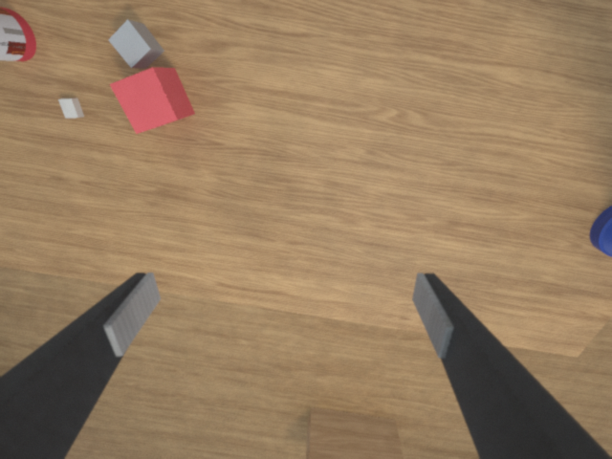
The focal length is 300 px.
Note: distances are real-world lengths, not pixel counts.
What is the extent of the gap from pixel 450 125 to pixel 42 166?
0.582 m

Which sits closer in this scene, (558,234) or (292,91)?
(292,91)

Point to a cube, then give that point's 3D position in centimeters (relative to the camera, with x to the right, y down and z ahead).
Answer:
[136,44], at (-19.0, -20.7, 33.8)

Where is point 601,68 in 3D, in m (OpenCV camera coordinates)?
(0.346, -0.189, 0.355)

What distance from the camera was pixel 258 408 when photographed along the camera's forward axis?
6.698 ft

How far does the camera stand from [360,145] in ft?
1.343

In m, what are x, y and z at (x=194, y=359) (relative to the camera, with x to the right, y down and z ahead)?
(-0.681, 0.792, 1.845)

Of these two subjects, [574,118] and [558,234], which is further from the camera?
[558,234]

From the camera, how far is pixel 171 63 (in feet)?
1.231

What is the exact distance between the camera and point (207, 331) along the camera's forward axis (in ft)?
5.679

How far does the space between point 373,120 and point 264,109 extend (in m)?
0.143

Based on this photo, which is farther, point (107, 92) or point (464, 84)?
point (107, 92)

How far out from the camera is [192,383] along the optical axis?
1.956 m

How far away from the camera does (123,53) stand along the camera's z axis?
0.343m

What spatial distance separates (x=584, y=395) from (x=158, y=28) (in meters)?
2.661

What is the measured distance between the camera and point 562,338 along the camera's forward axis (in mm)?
547

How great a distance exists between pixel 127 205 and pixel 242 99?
9.71 inches

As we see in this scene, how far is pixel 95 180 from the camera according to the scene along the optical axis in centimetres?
45.2

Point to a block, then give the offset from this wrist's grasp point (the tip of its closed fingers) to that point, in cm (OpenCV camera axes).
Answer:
(152, 98), offset (-16.6, -16.9, 22.8)
